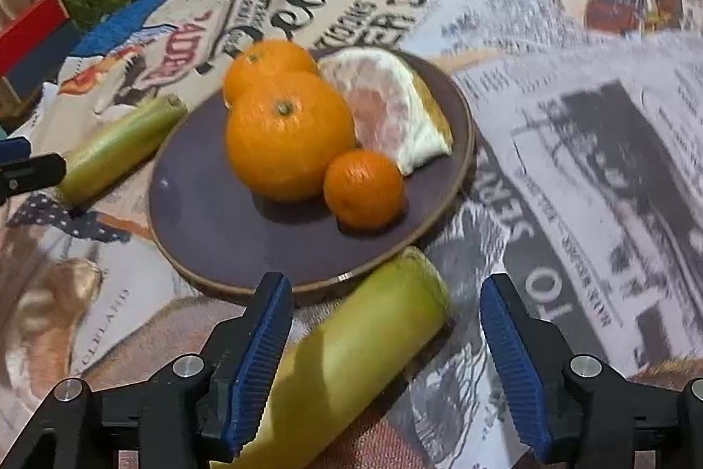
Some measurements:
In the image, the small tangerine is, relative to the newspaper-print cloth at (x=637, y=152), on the left.
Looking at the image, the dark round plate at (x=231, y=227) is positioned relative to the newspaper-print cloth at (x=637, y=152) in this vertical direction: down.
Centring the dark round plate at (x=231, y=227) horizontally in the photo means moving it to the right.
